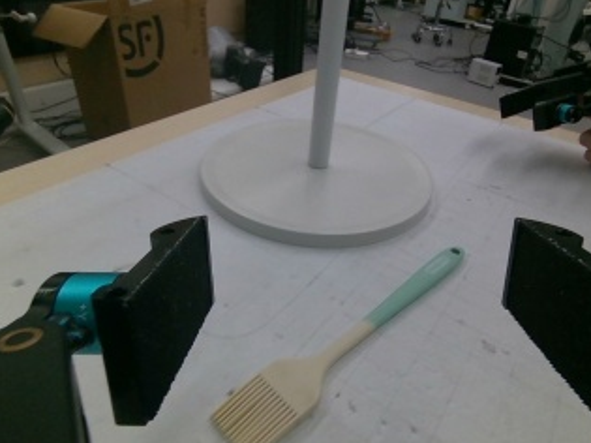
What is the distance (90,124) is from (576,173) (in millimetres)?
1855

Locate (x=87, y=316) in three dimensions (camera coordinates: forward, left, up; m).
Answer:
(0.076, 0.038, -0.017)

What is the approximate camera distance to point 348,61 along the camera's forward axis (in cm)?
323.6

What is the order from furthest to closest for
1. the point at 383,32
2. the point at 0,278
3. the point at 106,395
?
the point at 383,32, the point at 0,278, the point at 106,395

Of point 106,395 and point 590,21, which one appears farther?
point 590,21

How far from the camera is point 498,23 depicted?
9.349 feet

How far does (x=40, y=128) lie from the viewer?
1.71m

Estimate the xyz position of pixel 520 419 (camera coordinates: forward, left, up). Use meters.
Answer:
(0.194, -0.112, -0.098)

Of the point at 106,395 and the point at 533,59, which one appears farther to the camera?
the point at 533,59

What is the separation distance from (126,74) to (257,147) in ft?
4.61

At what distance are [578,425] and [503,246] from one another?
0.14m

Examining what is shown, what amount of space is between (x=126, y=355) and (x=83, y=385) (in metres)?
0.16

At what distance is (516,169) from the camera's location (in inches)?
16.38

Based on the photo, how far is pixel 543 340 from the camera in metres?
0.09

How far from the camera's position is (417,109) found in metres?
0.54

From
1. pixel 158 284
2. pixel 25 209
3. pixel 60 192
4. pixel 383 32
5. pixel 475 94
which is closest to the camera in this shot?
pixel 158 284

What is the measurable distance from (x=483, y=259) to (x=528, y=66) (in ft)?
10.51

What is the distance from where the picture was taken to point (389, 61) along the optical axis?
3.32 m

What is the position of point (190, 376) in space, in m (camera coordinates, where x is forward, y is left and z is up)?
(0.208, 0.052, -0.078)

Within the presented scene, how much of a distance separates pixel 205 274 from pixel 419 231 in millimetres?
248

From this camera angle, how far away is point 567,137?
502 millimetres

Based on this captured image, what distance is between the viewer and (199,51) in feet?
6.12

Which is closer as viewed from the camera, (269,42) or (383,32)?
(269,42)
